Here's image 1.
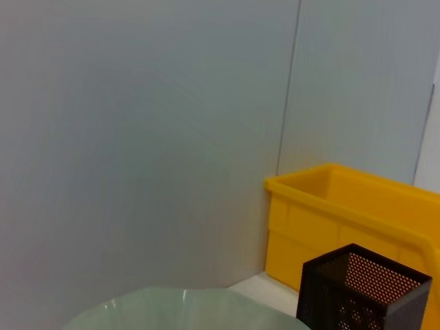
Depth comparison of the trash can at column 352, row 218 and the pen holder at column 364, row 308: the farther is the trash can.
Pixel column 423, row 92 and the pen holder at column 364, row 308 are 55.8 cm apart.
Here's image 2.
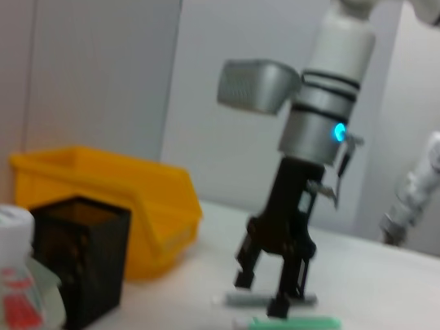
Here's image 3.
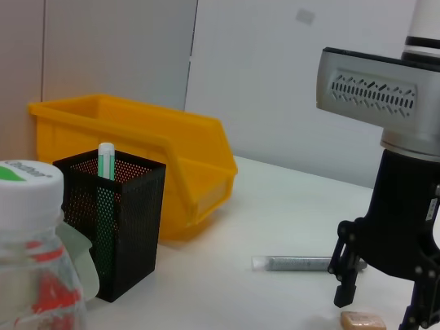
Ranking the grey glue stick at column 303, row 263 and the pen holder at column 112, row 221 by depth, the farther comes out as the grey glue stick.
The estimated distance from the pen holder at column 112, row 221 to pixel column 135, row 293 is 8.1 cm.
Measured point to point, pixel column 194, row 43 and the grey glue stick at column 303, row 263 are 54.0 cm apart.
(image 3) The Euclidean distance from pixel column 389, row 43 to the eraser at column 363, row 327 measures 55.0 cm.
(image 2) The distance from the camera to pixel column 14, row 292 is 24.1 cm.
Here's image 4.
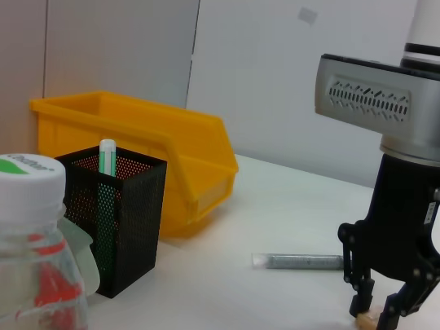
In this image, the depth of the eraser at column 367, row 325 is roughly 43.1 cm.
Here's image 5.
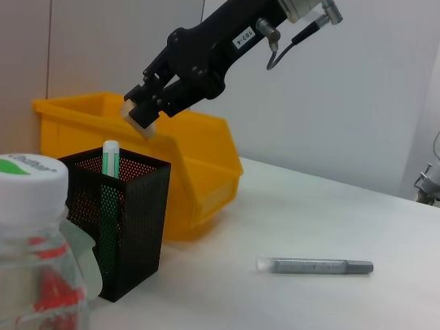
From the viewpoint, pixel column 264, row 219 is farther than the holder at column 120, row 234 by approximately 25.3 cm.
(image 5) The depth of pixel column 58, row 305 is 19.5 cm.
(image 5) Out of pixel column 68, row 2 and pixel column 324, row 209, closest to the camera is pixel column 68, row 2.
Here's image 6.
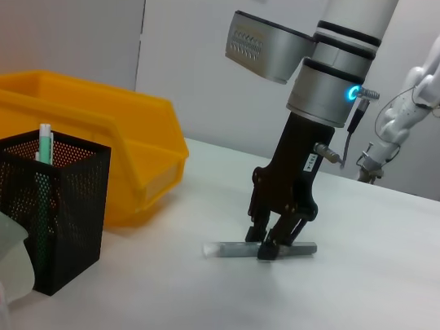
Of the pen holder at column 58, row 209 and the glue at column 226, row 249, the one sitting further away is the glue.
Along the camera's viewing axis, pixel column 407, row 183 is 258.2 cm out.
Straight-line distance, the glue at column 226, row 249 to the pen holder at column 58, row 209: 18.9 cm.
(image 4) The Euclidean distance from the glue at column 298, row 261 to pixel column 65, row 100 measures 33.3 cm.
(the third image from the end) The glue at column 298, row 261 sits 52.2 cm from the camera.
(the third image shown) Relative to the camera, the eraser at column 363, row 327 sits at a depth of 42.4 cm.
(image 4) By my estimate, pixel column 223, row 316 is 42.4 cm from the camera.
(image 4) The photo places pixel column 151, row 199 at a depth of 43.8 cm.
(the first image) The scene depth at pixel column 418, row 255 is 45.2 cm.
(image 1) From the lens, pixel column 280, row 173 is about 57.6 cm away.
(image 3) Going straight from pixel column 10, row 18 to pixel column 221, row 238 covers 32.8 cm.
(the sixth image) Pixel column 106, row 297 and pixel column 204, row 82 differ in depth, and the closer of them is pixel column 106, row 297.
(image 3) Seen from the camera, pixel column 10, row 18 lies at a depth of 50.3 cm.
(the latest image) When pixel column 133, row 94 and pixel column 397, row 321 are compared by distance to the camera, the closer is pixel column 397, row 321.
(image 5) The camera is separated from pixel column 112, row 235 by 39.9 cm.
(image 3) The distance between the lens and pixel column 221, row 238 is 57.7 cm.
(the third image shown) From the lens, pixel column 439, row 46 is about 30.1 cm away.
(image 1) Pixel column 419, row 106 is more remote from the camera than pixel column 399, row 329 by 45.5 cm.
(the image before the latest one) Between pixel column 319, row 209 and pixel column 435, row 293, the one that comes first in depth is pixel column 435, row 293.
